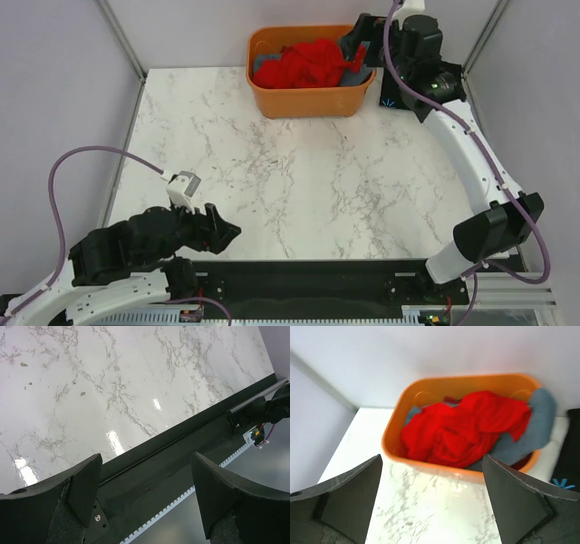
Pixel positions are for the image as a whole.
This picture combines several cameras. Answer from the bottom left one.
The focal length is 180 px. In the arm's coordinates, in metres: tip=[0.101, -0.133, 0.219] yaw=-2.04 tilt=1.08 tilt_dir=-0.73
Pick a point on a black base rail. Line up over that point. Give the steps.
Black base rail: at (181, 457)
Spot straight below the gripper: (98, 459)
Gap right in the image ≈ 0.194 m
Gap up in the image ≈ 0.004 m
Image right, in the arm's axes = (cos(yaw), sin(yaw)) = (cos(-2.04), sin(-2.04)) = (-0.452, -0.892)
Image up, in the arm's axes = (-sin(yaw), cos(yaw)) = (0.892, -0.452)
Move = gap right * image right + gap up * image up = 0.194 * (-0.452, -0.892) + 0.004 * (0.892, -0.452) = (-0.084, -0.175) m
Goal = tip + move = (0.101, -0.133) + (-0.084, -0.175) = (0.017, -0.308) m
Length of the move = sqrt((-0.084)^2 + (-0.175)^2) = 0.194 m
Lined up before moving (within 0.02 m)? 0.194 >= 0.02, so no
